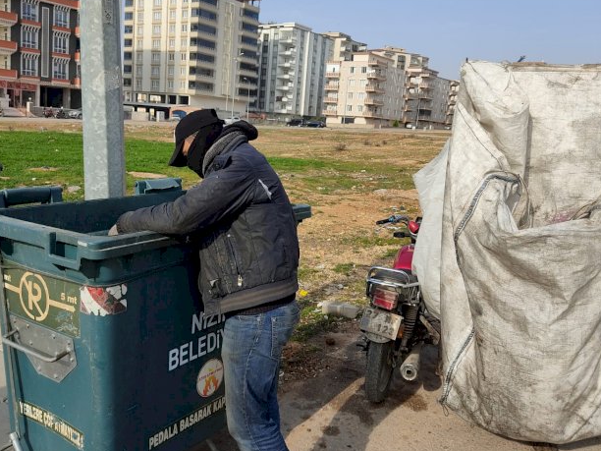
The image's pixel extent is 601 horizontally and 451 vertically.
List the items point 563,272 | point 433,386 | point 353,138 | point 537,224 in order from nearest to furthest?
point 563,272 < point 537,224 < point 433,386 < point 353,138

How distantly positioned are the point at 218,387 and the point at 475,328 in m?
1.50

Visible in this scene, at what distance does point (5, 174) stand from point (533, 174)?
11980 millimetres

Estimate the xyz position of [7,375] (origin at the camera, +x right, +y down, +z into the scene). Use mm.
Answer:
(-1411, 723, 2642)

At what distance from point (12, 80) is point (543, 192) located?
60.8m

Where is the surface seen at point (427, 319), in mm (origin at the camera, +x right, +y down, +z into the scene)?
(983, 728, 4241)

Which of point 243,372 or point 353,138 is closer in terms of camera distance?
point 243,372

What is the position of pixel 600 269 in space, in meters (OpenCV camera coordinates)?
(1.55, 0.23, 2.83)

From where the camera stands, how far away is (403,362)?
400 cm

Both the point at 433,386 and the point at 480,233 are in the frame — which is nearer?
the point at 480,233

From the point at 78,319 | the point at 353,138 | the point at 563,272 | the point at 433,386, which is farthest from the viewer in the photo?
the point at 353,138

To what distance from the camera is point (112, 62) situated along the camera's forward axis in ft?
10.8

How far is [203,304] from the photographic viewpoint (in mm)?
2564

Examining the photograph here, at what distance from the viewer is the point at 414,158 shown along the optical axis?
85.3 feet

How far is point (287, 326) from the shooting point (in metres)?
2.49

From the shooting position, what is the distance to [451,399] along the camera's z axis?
11.3 ft

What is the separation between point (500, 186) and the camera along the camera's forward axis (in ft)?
9.87

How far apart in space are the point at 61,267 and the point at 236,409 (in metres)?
0.97

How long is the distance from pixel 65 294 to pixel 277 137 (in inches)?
1544

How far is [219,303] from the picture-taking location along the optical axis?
2.40 metres

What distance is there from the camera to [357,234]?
9194mm

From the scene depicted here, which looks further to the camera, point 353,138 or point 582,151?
point 353,138

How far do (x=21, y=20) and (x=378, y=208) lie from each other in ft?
186
